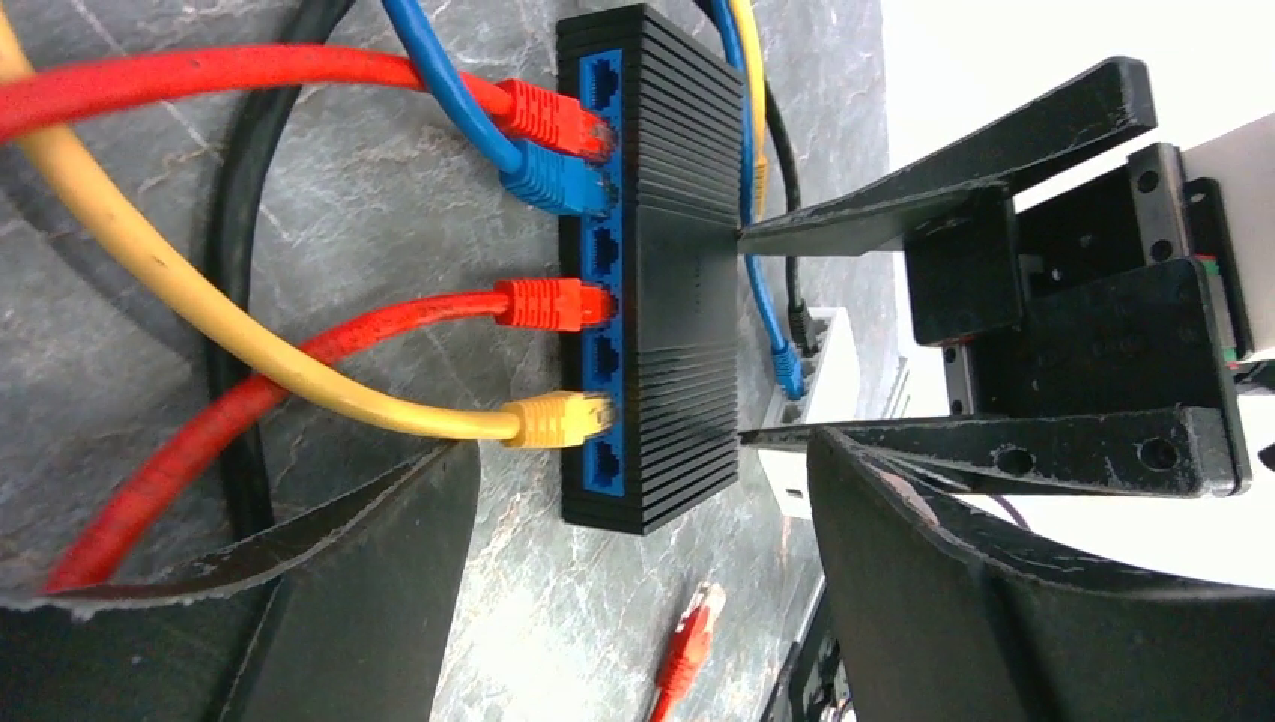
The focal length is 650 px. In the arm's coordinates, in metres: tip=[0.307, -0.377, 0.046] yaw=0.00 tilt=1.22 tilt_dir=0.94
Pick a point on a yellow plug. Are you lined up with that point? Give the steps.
Yellow plug: pixel (557, 418)
Spot straight below the gripper: (572, 438)
Gap right in the picture ≈ -0.005 m
Gap up in the picture ≈ 0.006 m
Picture right, in the arm's axes = (cos(yaw), sin(yaw)) = (cos(0.00), sin(0.00)) = (1.000, 0.000)
Picture up, in the arm's axes = (-sin(yaw), cos(yaw)) = (0.000, 1.000)
Move = gap right · picture right + gap up · picture up = -0.005 · (1.000, 0.000) + 0.006 · (0.000, 1.000) = (-0.005, 0.006) m
Goal = tip + move = (0.307, -0.377) + (-0.005, 0.006) = (0.302, -0.371) m
Distance to move = √((-0.005)² + 0.006²) = 0.008 m
Lined up (within 0.02 m)? 0.008 < 0.02, so yes
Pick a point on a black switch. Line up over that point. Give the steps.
Black switch: pixel (662, 271)
Spot straight below the gripper: (572, 438)
Gap right in the picture ≈ 0.032 m
Gap up in the picture ≈ 0.044 m
Picture right, in the arm's axes = (cos(yaw), sin(yaw)) = (cos(0.00), sin(0.00)) = (1.000, 0.000)
Picture up, in the arm's axes = (-sin(yaw), cos(yaw)) = (0.000, 1.000)
Move = gap right · picture right + gap up · picture up = 0.032 · (1.000, 0.000) + 0.044 · (0.000, 1.000) = (0.032, 0.044) m
Goal = tip + move = (0.307, -0.377) + (0.032, 0.044) = (0.339, -0.333) m
Distance to move = √(0.032² + 0.044²) = 0.054 m
Lined up to begin with (within 0.02 m)? 0.054 ≥ 0.02, so no
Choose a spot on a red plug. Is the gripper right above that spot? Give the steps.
Red plug: pixel (549, 301)
Spot straight below the gripper: (572, 438)
Gap right in the picture ≈ -0.005 m
Gap up in the picture ≈ 0.034 m
Picture right, in the arm's axes = (cos(yaw), sin(yaw)) = (cos(0.00), sin(0.00)) = (1.000, 0.000)
Picture up, in the arm's axes = (-sin(yaw), cos(yaw)) = (0.000, 1.000)
Move = gap right · picture right + gap up · picture up = -0.005 · (1.000, 0.000) + 0.034 · (0.000, 1.000) = (-0.005, 0.034) m
Goal = tip + move = (0.307, -0.377) + (-0.005, 0.034) = (0.302, -0.343) m
Distance to move = √((-0.005)² + 0.034²) = 0.034 m
Lined up (within 0.02 m)? 0.034 ≥ 0.02, so no
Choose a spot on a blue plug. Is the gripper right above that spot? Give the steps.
Blue plug: pixel (557, 181)
Spot straight below the gripper: (572, 438)
Gap right in the picture ≈ -0.005 m
Gap up in the picture ≈ 0.062 m
Picture right, in the arm's axes = (cos(yaw), sin(yaw)) = (cos(0.00), sin(0.00)) = (1.000, 0.000)
Picture up, in the arm's axes = (-sin(yaw), cos(yaw)) = (0.000, 1.000)
Move = gap right · picture right + gap up · picture up = -0.005 · (1.000, 0.000) + 0.062 · (0.000, 1.000) = (-0.005, 0.062) m
Goal = tip + move = (0.307, -0.377) + (-0.005, 0.062) = (0.302, -0.315) m
Distance to move = √((-0.005)² + 0.062²) = 0.062 m
Lined up (within 0.02 m)? 0.062 ≥ 0.02, so no
